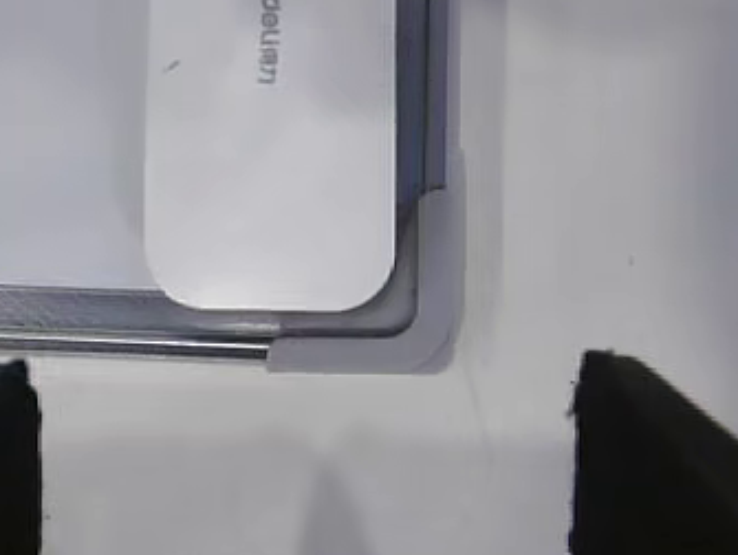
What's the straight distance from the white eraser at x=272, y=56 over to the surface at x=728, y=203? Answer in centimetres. 13.3 cm
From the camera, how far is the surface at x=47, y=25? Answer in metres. 0.303 m
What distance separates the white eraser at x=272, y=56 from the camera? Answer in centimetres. 26.1 cm
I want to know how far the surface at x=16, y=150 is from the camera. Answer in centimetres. 30.1 cm
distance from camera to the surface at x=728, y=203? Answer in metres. 0.302 m
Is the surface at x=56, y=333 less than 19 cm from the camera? No
